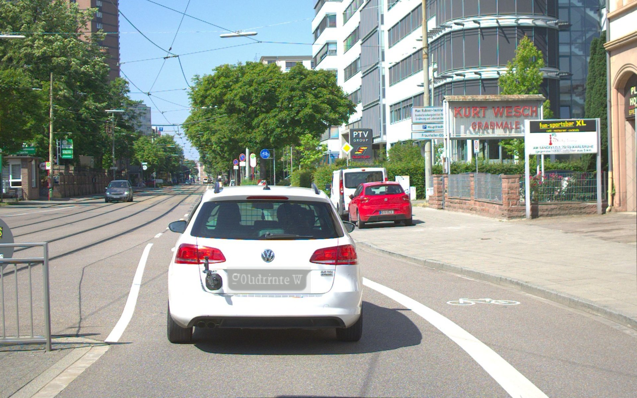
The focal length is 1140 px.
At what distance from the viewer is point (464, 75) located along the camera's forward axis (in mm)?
70111

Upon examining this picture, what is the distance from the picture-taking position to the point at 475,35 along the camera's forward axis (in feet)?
228

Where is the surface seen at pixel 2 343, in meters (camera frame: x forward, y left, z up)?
(9.84, 2.72, -1.28)

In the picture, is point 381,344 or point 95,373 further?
point 381,344

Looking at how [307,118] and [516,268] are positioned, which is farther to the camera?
[307,118]

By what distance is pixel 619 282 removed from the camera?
1504 cm

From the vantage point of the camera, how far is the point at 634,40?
31.4 m

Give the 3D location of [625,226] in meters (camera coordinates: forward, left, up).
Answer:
(26.72, -7.27, -0.72)

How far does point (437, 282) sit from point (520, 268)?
1.87 m

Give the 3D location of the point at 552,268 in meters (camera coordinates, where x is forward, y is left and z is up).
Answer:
(17.75, -3.69, -1.15)

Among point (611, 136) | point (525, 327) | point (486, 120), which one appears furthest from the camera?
point (486, 120)

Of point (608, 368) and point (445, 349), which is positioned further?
point (445, 349)

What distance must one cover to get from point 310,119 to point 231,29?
2158 cm

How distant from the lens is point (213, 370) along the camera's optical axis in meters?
8.93

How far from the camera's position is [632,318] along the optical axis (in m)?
11.9

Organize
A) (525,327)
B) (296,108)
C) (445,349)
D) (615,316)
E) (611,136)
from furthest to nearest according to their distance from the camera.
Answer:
(296,108) > (611,136) > (615,316) > (525,327) > (445,349)

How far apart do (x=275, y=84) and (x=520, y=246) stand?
52.0 meters

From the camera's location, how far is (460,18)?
2782 inches

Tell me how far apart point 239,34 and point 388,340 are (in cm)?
4297

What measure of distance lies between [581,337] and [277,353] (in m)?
3.09

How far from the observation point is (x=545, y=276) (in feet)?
55.0

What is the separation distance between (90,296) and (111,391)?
7.23 m

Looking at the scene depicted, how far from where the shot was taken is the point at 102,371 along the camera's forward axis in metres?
8.79
